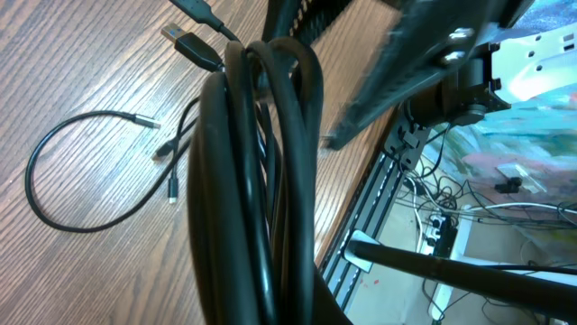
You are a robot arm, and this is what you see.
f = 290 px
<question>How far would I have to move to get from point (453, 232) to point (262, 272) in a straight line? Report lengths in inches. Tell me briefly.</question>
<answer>The actual distance between point (453, 232) and point (262, 272) is close to 72.4 inches.</answer>
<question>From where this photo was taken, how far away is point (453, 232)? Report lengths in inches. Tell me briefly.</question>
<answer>The estimated depth of point (453, 232) from the camera is 63.6 inches.</answer>
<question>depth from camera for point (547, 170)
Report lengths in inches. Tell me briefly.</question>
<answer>Point (547, 170) lies at roughly 51.3 inches from the camera.</answer>
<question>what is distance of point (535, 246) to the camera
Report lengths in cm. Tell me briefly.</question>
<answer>Seen from the camera, point (535, 246) lies at a depth of 198.5 centimetres.</answer>
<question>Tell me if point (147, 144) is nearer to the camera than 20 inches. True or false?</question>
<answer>True.</answer>
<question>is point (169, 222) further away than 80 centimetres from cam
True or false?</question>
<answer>False.</answer>
